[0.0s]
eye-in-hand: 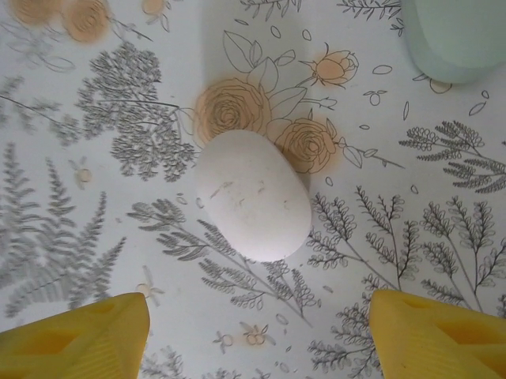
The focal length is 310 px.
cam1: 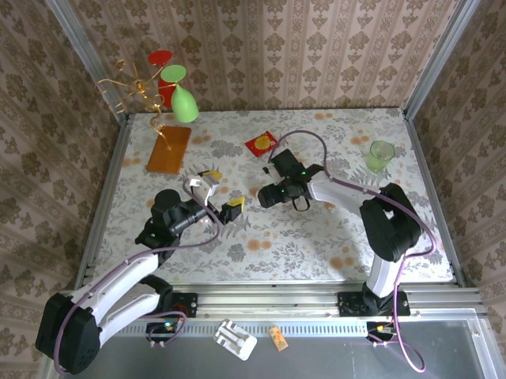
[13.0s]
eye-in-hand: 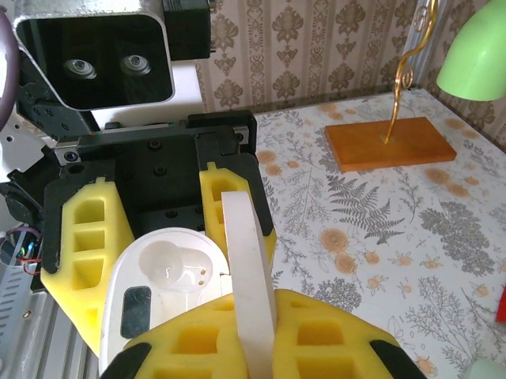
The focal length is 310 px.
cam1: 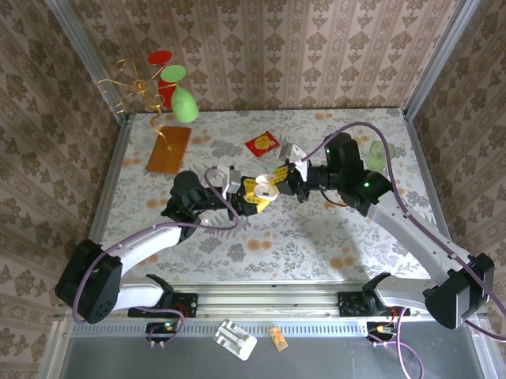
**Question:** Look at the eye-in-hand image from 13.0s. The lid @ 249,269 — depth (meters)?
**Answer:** Roughly 0.075 m from the viewpoint.

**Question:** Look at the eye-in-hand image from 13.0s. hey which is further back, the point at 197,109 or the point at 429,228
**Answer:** The point at 429,228 is the farther one.

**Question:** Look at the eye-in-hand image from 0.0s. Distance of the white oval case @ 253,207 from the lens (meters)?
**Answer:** That's 0.126 m.

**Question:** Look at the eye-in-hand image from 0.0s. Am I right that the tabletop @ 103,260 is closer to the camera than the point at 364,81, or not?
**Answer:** No.

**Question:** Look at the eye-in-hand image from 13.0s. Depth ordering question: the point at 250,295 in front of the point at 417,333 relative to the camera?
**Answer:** Yes.

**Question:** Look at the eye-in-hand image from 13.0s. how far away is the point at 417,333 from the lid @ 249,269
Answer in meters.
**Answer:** ~0.374 m

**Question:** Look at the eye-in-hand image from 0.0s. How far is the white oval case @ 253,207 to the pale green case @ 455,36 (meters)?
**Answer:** About 0.100 m, straight-line.

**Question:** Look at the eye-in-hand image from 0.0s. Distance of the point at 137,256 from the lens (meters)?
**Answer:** Around 0.168 m.

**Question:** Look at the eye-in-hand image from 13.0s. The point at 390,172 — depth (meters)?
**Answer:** Approximately 0.548 m.

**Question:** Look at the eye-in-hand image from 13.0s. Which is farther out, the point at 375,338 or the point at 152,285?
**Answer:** The point at 152,285, it's more distant.

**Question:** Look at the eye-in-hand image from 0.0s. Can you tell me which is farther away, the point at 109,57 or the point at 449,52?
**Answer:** It would be the point at 109,57.

